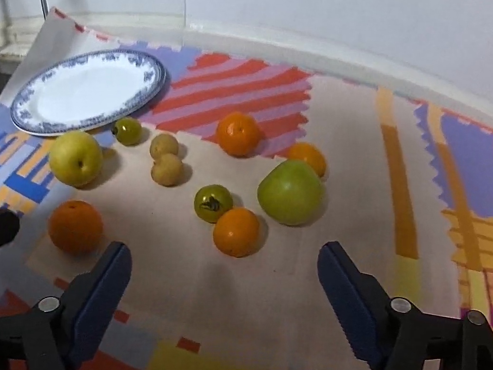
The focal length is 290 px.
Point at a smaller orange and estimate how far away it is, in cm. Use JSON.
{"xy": [76, 227], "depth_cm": 18.0}
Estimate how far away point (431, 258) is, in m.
0.203
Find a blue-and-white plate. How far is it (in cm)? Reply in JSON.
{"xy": [83, 92], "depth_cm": 36.0}
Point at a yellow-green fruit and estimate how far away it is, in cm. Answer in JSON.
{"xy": [126, 129], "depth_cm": 27.5}
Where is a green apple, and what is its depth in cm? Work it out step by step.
Pixel: (290, 193)
Endpoints: (270, 215), (314, 171)
Apparent size = sqrt((314 - 270)**2 + (215 - 171)**2) = 62 px
Actual size ~ 4.6 cm
Distance from the camera = focal length * actual size / apparent size = 290 * 4.6 / 62 = 21.5 cm
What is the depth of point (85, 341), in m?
0.065
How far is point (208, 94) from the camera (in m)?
0.363
